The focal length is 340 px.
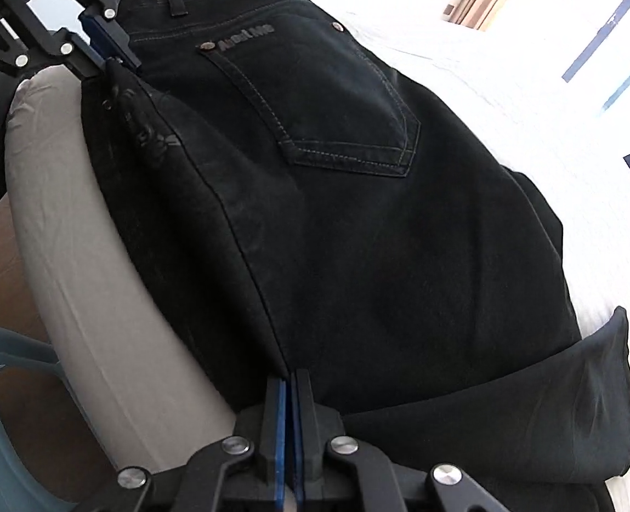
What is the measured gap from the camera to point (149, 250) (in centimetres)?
13.2

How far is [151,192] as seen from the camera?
13.8 cm

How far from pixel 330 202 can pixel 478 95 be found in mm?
324

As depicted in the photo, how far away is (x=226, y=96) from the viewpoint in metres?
0.152

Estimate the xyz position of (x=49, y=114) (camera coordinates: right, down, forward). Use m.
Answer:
(-0.165, -0.098, 0.153)

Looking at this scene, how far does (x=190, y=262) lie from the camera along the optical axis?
13.3 centimetres

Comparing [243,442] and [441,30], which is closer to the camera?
[243,442]

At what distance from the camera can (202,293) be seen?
0.429 feet

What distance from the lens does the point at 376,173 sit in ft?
0.514

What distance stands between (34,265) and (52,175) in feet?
0.173

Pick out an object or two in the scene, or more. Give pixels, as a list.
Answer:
- pale blue plastic stool [5, 406]

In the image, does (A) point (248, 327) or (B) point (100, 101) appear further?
(B) point (100, 101)

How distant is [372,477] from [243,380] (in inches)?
2.87

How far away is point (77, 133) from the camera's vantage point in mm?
152

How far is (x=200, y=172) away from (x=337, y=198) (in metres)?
0.060

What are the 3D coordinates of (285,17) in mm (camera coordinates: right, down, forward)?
(-14, -150, 172)

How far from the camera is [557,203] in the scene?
1.015 feet

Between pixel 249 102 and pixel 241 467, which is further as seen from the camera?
pixel 249 102
